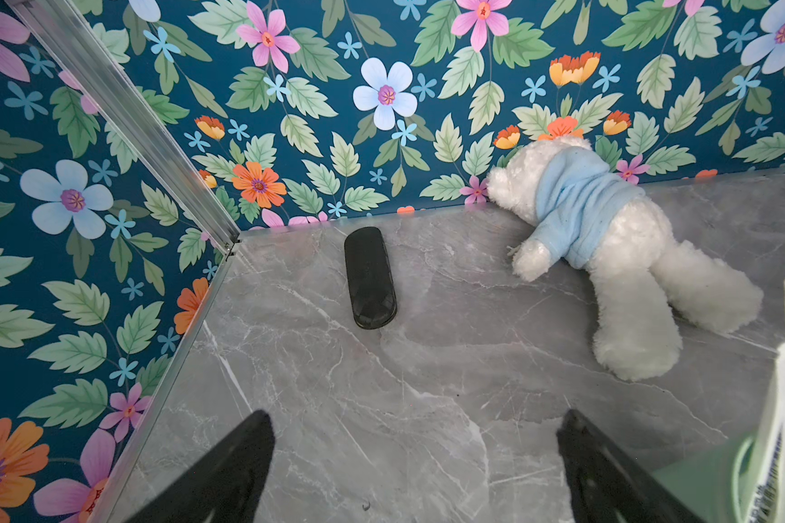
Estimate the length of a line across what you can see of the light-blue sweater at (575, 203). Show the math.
Actual span ≈ 11.7 cm
Endpoints: (542, 243), (608, 165)
Span in pixels = √((608 - 542)² + (243 - 165)²) = 102 px
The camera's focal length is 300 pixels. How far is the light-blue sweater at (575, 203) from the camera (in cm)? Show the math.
Depth = focal length × actual span / span in pixels = 300 × 11.7 / 102 = 34.4 cm
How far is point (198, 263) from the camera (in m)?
0.526
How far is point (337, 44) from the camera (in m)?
0.374
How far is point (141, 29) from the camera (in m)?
0.363
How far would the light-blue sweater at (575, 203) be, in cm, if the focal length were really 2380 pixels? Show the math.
Depth = focal length × actual span / span in pixels = 2380 × 11.7 / 102 = 273.0 cm
